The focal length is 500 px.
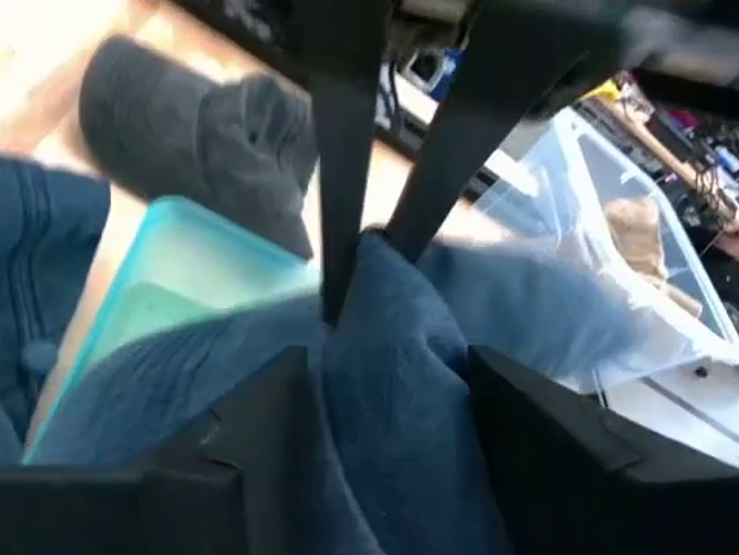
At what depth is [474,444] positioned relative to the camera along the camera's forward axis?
9.3 centimetres

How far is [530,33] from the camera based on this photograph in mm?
93

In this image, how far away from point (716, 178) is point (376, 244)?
293.0cm

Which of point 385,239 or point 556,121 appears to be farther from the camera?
point 556,121

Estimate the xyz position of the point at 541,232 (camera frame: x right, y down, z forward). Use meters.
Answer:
(0.156, -0.042, 0.469)

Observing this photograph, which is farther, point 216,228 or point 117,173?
point 117,173

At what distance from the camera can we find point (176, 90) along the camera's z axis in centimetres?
33.6

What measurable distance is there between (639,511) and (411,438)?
0.042 m

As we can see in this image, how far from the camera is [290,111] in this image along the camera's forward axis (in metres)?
0.407

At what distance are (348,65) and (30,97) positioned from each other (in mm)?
309

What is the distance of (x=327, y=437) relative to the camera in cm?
9.5

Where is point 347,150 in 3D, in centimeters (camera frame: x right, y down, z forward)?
(-0.5, -2.7, 10.7)

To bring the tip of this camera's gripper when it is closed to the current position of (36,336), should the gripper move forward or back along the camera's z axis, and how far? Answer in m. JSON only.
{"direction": "forward", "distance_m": 0.122}

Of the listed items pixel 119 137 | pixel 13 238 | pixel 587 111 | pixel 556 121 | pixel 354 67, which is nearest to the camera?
pixel 354 67

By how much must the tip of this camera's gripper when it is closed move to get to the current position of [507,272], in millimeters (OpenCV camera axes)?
(31, -21, 18)

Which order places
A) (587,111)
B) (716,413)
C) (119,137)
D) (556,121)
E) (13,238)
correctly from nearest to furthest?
(13,238) < (119,137) < (556,121) < (587,111) < (716,413)

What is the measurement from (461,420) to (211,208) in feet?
0.924

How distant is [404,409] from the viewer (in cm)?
9.3

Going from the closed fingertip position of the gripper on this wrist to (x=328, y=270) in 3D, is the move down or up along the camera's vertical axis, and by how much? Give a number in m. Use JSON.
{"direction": "up", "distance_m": 0.021}

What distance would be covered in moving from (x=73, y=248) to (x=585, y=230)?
366 mm

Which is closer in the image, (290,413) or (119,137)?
(290,413)

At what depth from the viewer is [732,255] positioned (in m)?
2.495

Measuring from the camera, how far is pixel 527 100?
100 mm

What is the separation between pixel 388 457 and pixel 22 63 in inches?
14.68

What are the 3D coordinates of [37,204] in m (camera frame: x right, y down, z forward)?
(-0.159, -0.035, 0.227)

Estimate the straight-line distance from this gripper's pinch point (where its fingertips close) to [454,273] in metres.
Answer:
0.030

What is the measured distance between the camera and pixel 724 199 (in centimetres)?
244.9
